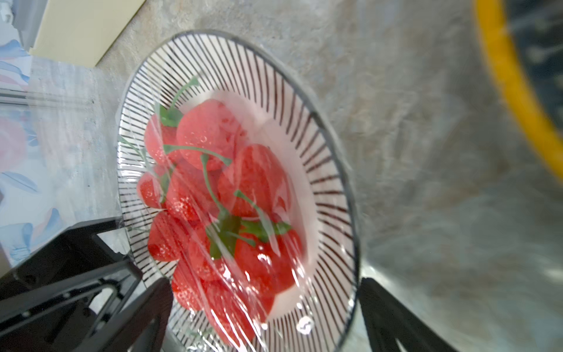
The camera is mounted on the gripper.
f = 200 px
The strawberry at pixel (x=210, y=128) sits twelve centimetres from the camera.
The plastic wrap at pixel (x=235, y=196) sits eleven centimetres from the camera.
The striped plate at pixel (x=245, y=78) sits twelve centimetres from the camera.
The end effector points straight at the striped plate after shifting two centimetres to the left and eight centimetres up.
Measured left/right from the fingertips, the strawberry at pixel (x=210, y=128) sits four centimetres to the left.
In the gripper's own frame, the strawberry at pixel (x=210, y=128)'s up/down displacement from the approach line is six centimetres up.
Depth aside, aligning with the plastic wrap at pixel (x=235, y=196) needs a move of two centimetres to the left and three centimetres up.
